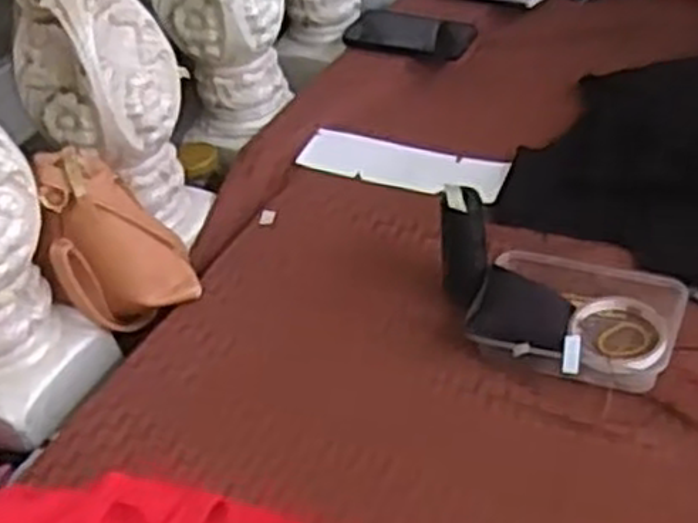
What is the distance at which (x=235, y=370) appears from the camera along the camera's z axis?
85.9 cm

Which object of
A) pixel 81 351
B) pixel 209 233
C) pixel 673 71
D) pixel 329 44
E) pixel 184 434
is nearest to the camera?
pixel 184 434

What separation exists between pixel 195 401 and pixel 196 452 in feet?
0.179

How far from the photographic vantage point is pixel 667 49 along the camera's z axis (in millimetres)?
1155

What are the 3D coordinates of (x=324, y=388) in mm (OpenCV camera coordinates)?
(-19, 107, 830)

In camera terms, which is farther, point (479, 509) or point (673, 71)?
point (673, 71)

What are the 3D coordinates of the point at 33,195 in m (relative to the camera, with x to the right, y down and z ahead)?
(-0.260, -0.056, 0.834)

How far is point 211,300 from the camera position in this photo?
0.930 m

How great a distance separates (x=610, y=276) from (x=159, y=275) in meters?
0.412

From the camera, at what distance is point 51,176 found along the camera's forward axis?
845 mm

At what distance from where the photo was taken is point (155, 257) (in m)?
0.900

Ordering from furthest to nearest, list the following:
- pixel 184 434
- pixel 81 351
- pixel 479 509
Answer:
pixel 81 351 → pixel 184 434 → pixel 479 509

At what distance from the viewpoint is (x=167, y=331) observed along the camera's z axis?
90.7cm

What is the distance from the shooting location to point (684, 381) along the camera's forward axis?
78.0 cm

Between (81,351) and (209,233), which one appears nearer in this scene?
(81,351)

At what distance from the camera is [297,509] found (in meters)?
0.744

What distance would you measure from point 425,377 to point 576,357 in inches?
5.03

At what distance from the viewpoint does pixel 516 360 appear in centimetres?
81.0

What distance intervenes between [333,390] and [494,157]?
35.2 centimetres

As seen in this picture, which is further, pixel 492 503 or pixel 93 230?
pixel 93 230

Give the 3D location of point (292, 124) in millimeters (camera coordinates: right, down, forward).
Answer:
(-64, -158, 1124)

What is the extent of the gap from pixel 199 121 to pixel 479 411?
544 millimetres

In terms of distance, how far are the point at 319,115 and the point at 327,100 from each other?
32mm
